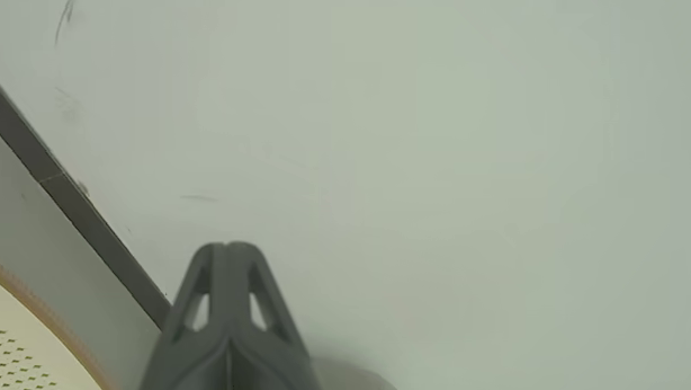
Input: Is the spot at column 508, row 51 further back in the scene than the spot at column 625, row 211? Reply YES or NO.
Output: NO
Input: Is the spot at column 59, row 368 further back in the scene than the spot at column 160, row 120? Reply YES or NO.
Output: NO
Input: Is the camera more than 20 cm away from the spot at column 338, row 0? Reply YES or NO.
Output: YES
